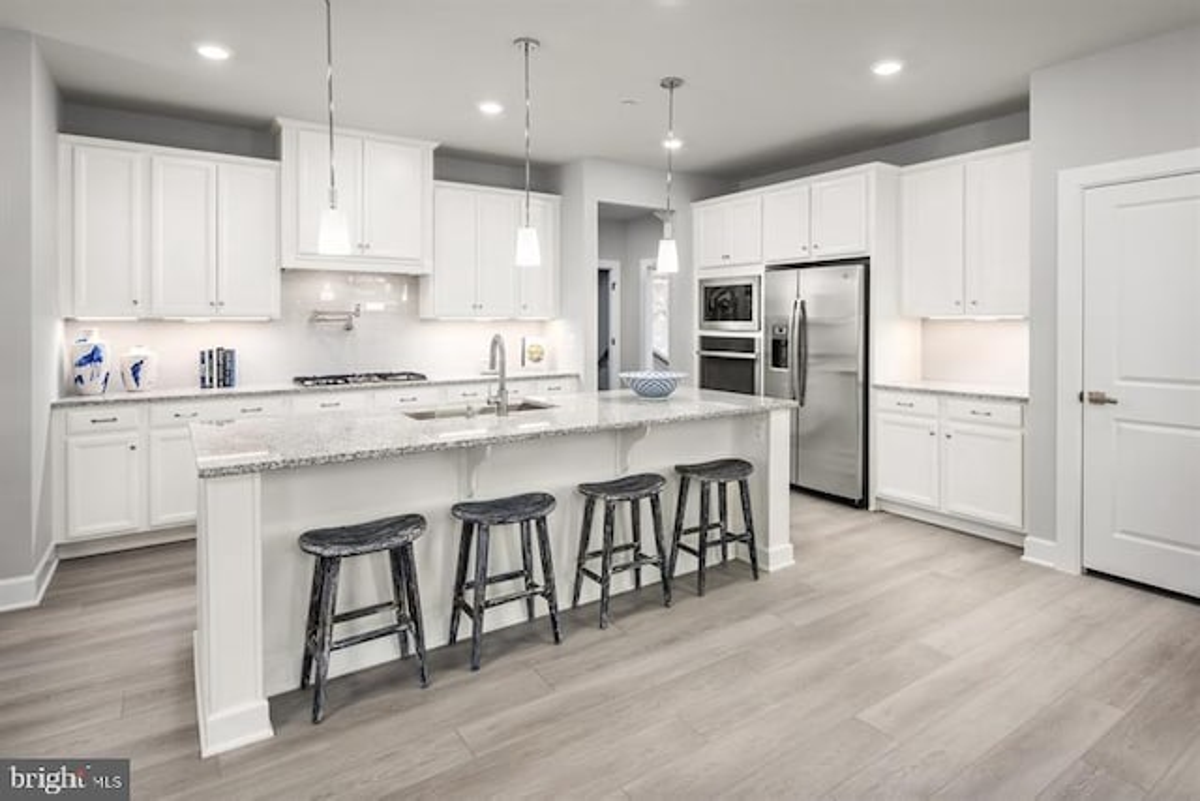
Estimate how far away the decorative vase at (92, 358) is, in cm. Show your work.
Edge pixels: (90, 329), (90, 395)
True span ~ 39.2 cm
Span in pixels = 395 - 329 = 66 px
Focal length ~ 710 px
Distance = focal length * true span / span in pixels = 710 * 39.2 / 66 = 421.7 cm
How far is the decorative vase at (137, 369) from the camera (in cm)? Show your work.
Edge pixels: (137, 346), (137, 392)
True span ~ 28.3 cm
Span in pixels = 392 - 346 = 46 px
Distance = focal length * true span / span in pixels = 710 * 28.3 / 46 = 436.8 cm
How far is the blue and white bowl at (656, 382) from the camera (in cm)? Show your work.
Edge pixels: (619, 376), (684, 376)
True span ~ 35.2 cm
Span in pixels = 684 - 619 = 65 px
Distance = focal length * true span / span in pixels = 710 * 35.2 / 65 = 384.5 cm
